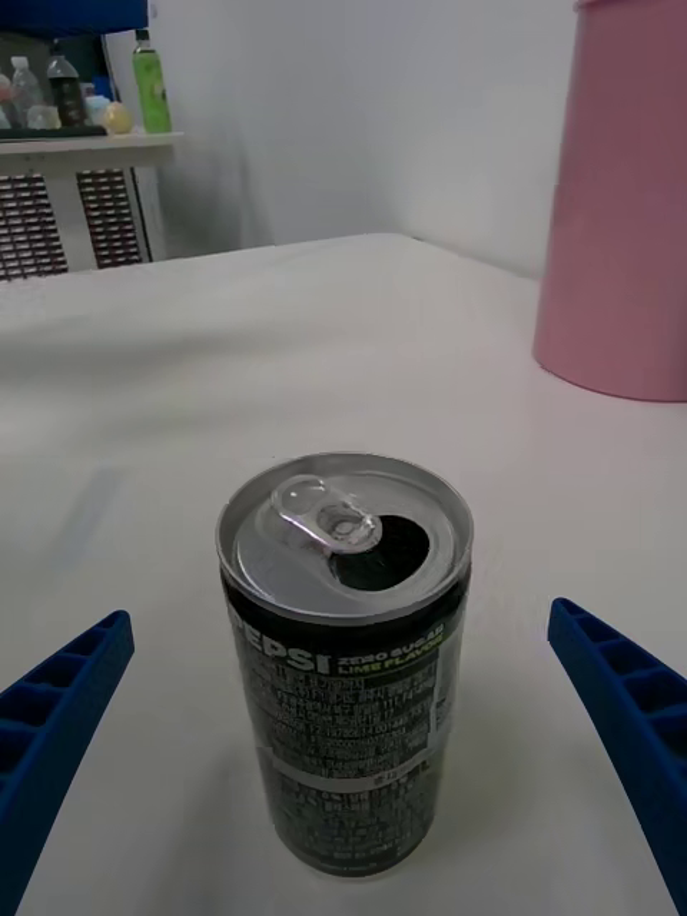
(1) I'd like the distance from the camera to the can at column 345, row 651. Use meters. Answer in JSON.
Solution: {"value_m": 0.097}
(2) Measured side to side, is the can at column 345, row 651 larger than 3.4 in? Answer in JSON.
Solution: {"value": false}
